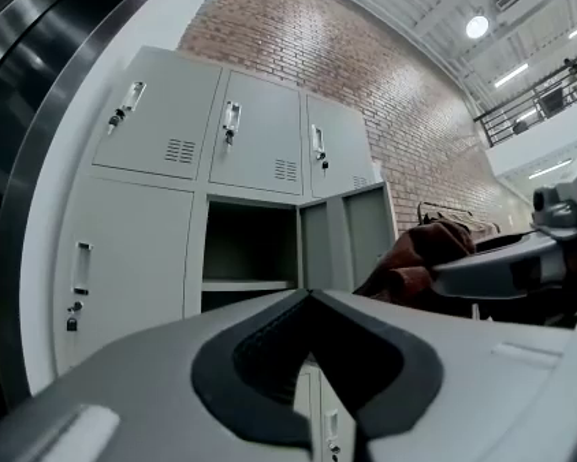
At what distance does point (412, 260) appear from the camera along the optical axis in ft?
0.498

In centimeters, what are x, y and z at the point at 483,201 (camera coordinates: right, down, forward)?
(287.4, -29.8, 231.7)

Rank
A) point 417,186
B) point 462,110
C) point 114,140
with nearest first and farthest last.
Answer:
1. point 114,140
2. point 417,186
3. point 462,110

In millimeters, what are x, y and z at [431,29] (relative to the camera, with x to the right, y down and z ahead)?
(3096, -4185, 2489)

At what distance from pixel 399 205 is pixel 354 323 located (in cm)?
155.5

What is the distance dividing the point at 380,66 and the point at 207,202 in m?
2.559

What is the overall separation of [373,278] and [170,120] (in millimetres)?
573

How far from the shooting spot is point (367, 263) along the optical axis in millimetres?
432

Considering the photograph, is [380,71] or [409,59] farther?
[409,59]

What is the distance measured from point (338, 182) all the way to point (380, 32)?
3529 mm

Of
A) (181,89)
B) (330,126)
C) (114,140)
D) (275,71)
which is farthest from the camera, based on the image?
(275,71)

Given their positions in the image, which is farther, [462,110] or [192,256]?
[462,110]

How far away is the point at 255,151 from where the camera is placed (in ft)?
1.770

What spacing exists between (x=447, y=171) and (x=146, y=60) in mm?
2715

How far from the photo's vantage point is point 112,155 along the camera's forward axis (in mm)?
381

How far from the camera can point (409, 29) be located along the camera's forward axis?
2.578 metres

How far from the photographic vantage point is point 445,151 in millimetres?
1989

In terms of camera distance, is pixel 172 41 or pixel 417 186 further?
pixel 417 186

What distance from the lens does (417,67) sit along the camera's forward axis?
2354 millimetres

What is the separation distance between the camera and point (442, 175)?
1.810 meters

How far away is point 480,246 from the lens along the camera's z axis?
0.163 metres

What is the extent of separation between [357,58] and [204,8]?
5.097ft

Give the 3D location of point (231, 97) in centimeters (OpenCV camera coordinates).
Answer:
(-17.9, -39.6, 53.1)
